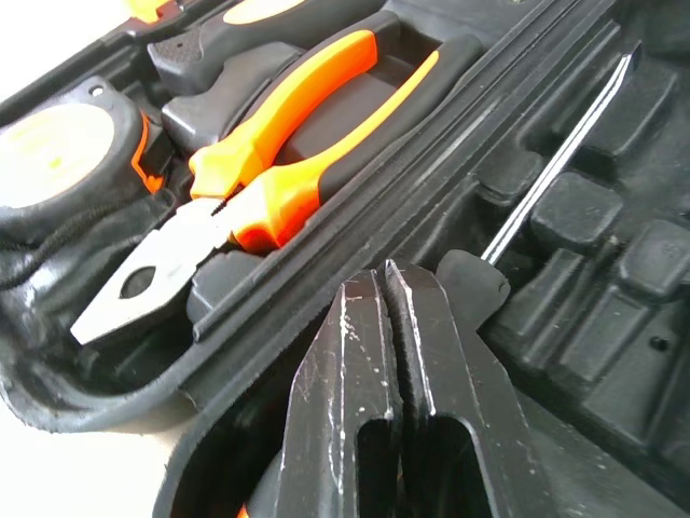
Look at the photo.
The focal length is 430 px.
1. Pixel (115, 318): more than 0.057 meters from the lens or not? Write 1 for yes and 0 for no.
1
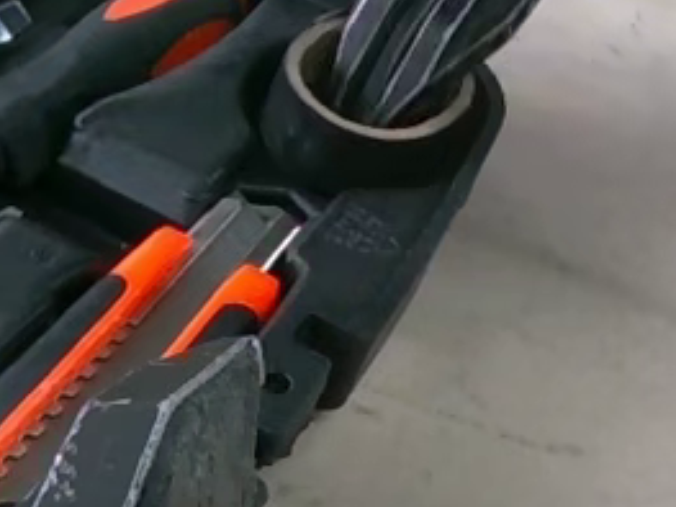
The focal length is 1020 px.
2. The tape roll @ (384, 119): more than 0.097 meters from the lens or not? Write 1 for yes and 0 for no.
1
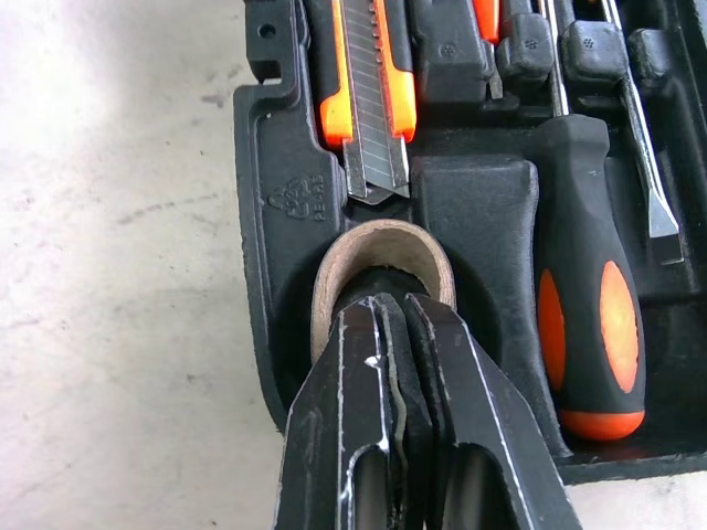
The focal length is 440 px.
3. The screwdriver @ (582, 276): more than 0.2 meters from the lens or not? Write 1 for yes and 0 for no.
0
